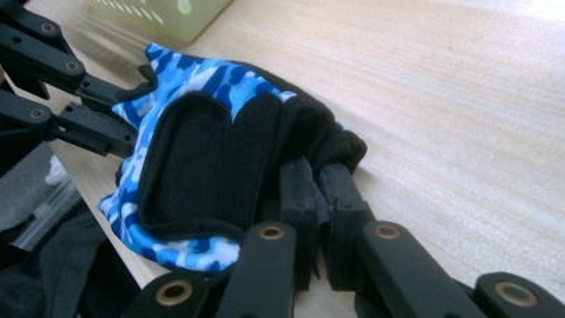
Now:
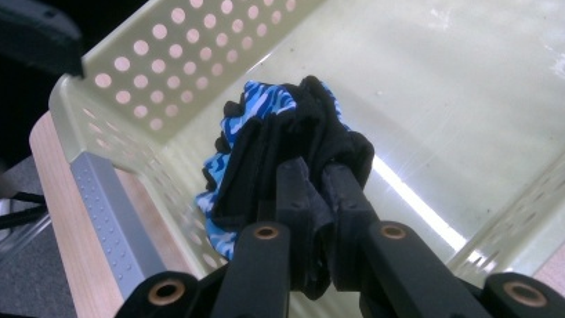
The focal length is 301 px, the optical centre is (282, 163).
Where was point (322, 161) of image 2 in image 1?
on the gripper
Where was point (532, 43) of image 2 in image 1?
out of view
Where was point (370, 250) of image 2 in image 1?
on the gripper
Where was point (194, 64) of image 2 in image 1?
out of view
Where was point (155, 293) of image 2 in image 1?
on the gripper
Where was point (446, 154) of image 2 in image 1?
out of view
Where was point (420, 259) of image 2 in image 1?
on the gripper
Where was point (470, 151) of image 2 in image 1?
out of view
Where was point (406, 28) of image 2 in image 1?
out of view
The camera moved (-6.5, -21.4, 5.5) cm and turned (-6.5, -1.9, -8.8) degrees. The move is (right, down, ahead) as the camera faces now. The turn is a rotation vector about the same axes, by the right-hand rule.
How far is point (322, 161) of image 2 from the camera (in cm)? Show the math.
Match in image 1: it moves with the camera, so can't triangulate
Estimated depth: about 9.1 cm
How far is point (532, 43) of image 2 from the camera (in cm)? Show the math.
Match in image 1: out of view, so can't triangulate
Estimated depth: about 17.8 cm
